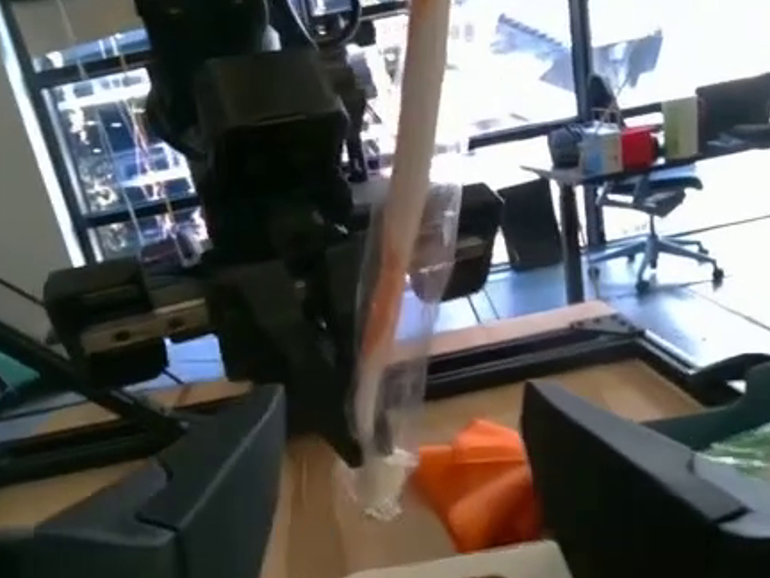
Distance and direction, both horizontal and vertical, from the gripper's aim to the orange cloth at pixel (x=473, y=480) in inches? Answer: right by 3.0 in, down by 8.9 in
How far forward of the tool tip is the orange cloth at pixel (x=473, y=480), along the tool axis in inches? Answer: 10.5 in
